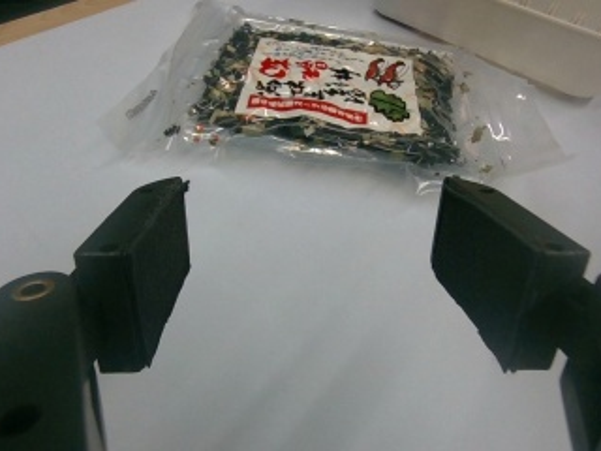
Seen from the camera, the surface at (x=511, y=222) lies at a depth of 84 mm.
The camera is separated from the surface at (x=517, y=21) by 313 mm.
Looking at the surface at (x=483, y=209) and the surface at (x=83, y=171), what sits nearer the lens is the surface at (x=483, y=209).
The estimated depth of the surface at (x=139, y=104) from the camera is 274 mm.
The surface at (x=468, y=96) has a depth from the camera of 296 mm.
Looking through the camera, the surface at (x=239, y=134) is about 247 mm away.
